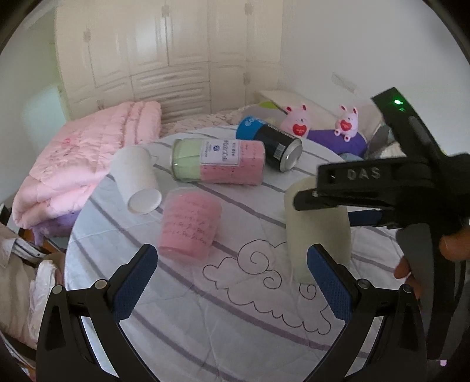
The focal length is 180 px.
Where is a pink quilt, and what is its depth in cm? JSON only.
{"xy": [80, 159], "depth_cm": 60.5}
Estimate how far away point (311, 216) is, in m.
0.164
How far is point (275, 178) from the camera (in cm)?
28.9
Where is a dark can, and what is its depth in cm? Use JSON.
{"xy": [283, 147], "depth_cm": 26.4}
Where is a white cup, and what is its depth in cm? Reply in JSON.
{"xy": [131, 166], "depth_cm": 21.9}
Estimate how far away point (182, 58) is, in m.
1.331
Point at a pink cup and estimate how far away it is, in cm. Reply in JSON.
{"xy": [191, 215], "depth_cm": 17.5}
